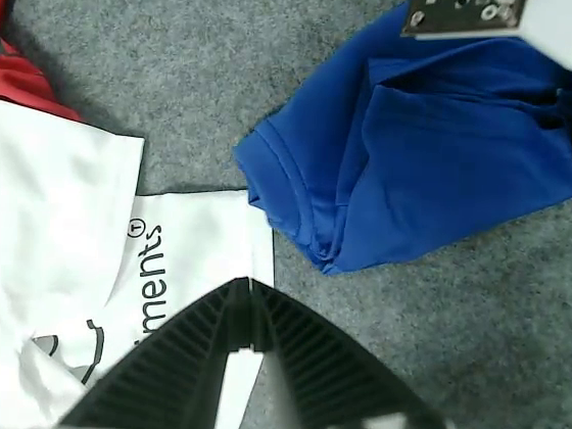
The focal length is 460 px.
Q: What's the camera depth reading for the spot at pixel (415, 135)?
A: It's roughly 23.9 cm from the lens.
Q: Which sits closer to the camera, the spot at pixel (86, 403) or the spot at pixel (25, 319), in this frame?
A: That's the spot at pixel (86, 403).
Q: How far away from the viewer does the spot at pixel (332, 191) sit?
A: 24.9 cm from the camera.
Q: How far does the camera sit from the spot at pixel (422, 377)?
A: Depth: 25.3 cm.
